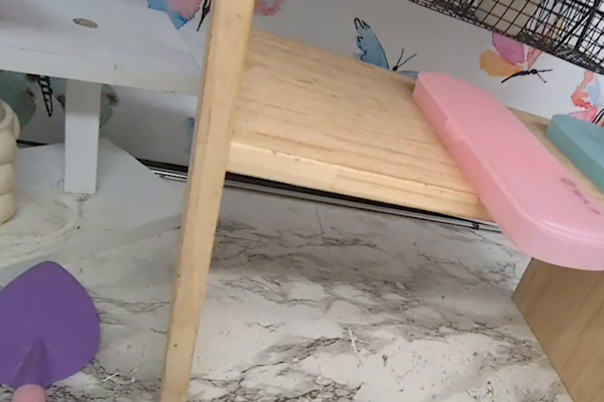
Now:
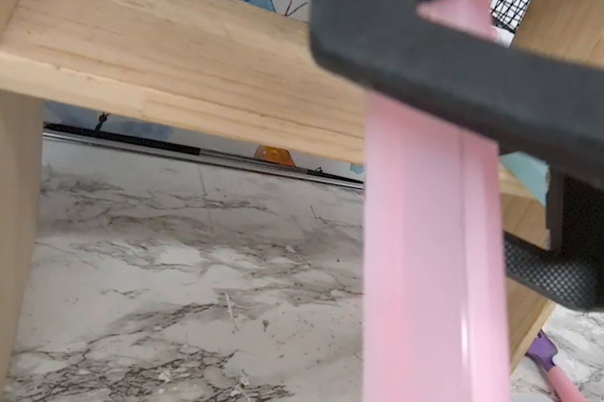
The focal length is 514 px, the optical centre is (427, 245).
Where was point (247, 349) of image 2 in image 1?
[371, 382]
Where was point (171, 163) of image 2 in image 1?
[292, 203]
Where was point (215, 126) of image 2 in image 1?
[387, 195]
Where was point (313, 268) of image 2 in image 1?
[422, 304]
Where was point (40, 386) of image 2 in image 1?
out of view
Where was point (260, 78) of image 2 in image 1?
[412, 145]
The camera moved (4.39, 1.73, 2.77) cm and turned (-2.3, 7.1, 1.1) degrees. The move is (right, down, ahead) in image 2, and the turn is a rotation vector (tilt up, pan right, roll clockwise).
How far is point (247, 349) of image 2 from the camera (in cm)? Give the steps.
Same point in image 1: (371, 382)
Lens distortion: small, but non-square pixels can throw off triangulation
Depth by eye ≈ 41.4 cm
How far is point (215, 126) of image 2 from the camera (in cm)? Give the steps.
Same point in image 1: (387, 195)
Lens distortion: small, but non-square pixels can throw off triangulation
Depth by eye ≈ 23.9 cm
